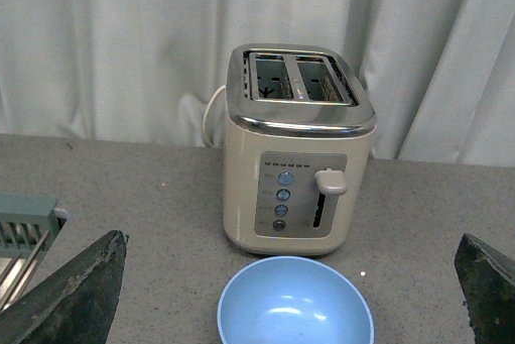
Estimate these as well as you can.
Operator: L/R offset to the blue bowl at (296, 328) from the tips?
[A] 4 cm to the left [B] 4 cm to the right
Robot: B
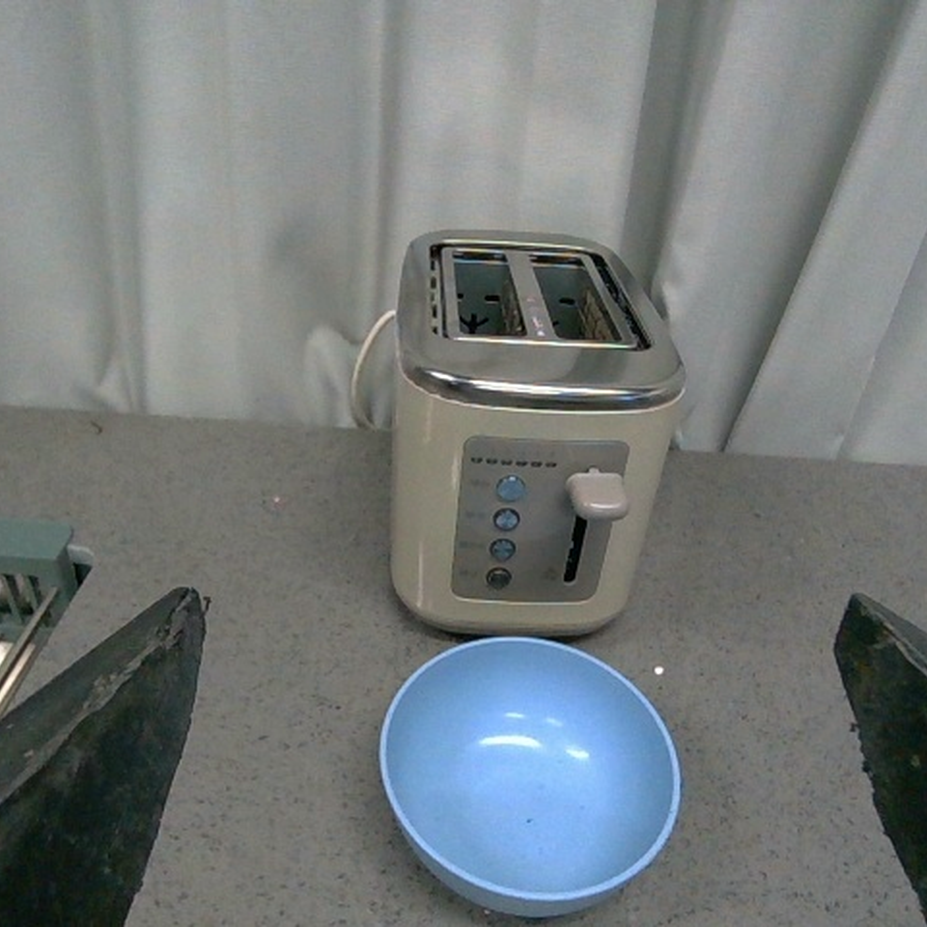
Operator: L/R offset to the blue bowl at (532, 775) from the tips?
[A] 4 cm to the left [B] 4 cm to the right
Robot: B
